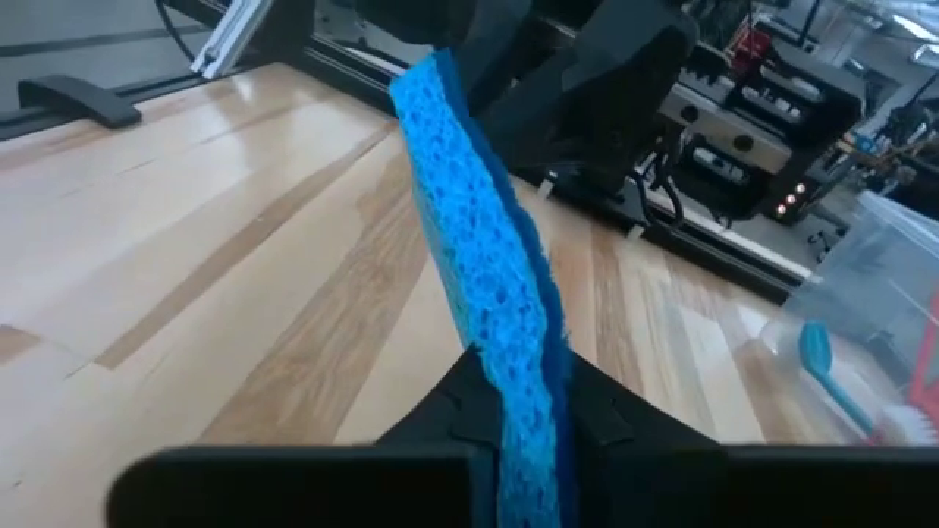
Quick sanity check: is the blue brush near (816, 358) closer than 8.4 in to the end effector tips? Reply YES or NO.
NO
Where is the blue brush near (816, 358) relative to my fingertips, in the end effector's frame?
right: 26.9 cm, then down: 14.7 cm, then forward: 23.3 cm
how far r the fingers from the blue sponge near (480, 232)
3.3 cm
